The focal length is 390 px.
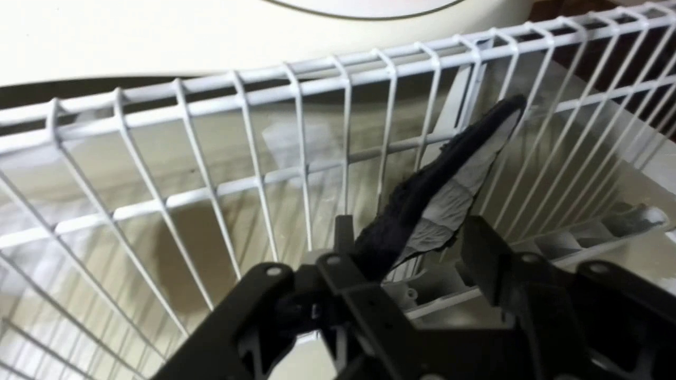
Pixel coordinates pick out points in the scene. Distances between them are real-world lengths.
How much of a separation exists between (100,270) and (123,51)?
28.4 centimetres

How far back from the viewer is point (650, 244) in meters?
0.567

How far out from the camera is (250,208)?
0.562m

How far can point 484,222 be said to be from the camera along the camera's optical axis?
155 mm

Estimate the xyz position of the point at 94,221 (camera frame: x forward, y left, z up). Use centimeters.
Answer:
(18.5, 11.7, -1.4)

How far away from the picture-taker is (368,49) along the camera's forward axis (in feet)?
1.160

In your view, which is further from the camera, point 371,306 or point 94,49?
point 94,49

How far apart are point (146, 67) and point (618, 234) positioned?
1.764 ft

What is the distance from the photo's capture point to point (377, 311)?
9.3 centimetres

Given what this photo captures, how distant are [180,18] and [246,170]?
12.23 inches

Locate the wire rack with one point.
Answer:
[210,106]

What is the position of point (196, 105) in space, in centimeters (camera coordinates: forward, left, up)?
(16.5, 6.1, 3.7)

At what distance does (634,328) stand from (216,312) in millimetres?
112

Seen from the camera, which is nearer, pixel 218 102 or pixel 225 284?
pixel 218 102

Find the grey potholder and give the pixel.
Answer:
[449,206]

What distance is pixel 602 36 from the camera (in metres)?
0.218

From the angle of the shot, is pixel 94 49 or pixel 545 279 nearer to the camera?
pixel 545 279

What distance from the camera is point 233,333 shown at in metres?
0.091

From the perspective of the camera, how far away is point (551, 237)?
427mm
